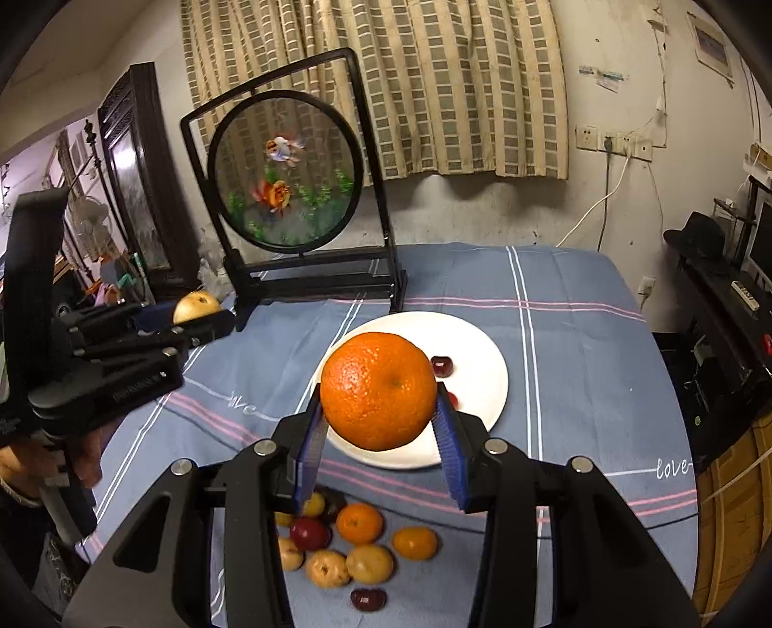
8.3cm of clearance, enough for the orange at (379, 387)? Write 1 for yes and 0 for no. 1
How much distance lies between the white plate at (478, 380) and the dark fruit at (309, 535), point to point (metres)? That's roughly 0.280m.
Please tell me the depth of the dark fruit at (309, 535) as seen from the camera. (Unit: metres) Looks like 0.230m.
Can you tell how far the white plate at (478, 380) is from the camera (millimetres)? The camera is 373mm from the white plate at (478, 380).
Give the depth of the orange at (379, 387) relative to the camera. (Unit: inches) The orange at (379, 387) sits about 3.8in away.
